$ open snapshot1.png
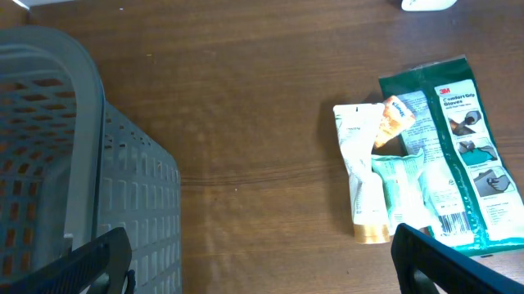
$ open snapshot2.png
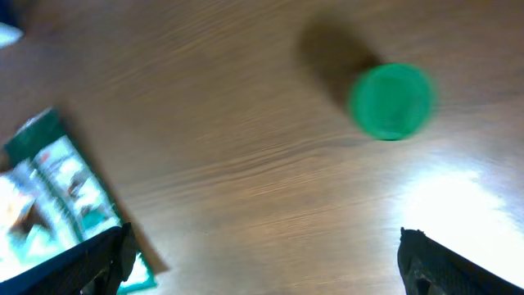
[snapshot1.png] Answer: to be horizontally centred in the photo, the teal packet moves left.
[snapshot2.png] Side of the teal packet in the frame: left.
